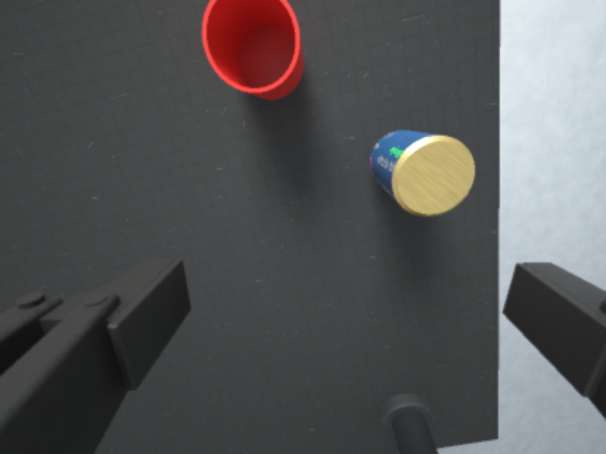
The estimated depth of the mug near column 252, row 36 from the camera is 28 cm.
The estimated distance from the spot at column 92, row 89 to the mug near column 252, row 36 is 20 cm.
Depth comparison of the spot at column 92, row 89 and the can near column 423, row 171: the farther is the spot at column 92, row 89.
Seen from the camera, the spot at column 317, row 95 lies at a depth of 31 cm.
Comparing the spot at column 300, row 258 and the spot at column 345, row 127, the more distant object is the spot at column 300, row 258.
